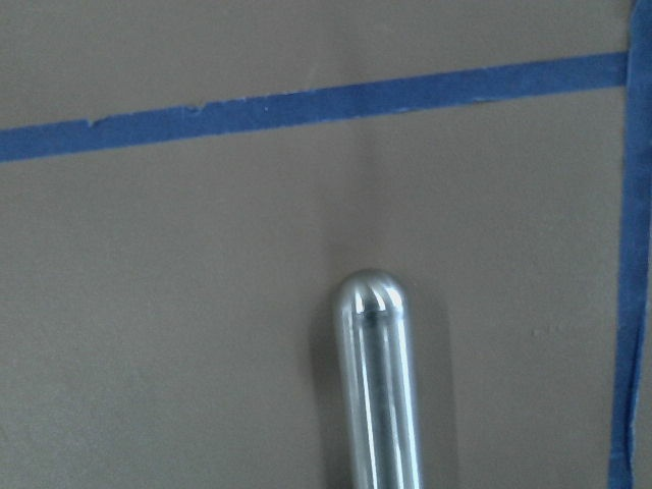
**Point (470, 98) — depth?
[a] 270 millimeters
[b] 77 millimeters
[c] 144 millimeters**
c

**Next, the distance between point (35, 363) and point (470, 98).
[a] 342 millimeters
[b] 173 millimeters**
b

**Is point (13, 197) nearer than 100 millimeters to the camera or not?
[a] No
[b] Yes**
a

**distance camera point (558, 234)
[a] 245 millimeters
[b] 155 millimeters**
b

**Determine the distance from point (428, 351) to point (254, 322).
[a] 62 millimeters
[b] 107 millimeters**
a

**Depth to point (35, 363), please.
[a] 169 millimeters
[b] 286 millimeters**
a

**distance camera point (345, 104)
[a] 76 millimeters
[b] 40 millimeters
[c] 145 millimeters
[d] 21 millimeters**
c

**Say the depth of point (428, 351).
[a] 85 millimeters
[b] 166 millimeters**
b

